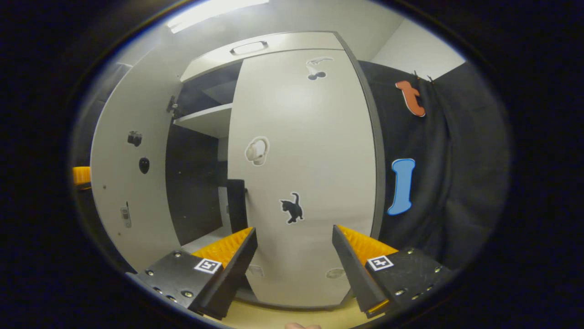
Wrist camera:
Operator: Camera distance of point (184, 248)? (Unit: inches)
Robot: 12.0 in.
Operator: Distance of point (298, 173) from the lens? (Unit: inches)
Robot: 9.3 in.
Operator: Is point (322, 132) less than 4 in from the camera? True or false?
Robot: False.
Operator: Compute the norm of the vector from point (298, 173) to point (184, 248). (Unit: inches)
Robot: 18.1 in.
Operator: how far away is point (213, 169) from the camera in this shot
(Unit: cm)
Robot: 53.1 cm.
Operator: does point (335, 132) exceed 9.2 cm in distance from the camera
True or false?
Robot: True.
